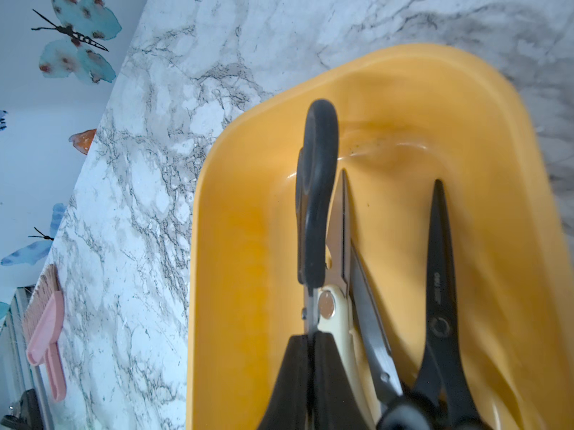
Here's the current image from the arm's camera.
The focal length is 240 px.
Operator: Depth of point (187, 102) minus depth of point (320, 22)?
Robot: 3.6 in.
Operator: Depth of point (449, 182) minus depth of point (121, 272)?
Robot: -7.4 in.
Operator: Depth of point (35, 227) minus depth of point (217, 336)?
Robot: 13.8 in.
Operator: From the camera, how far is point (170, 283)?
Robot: 10.5 in.
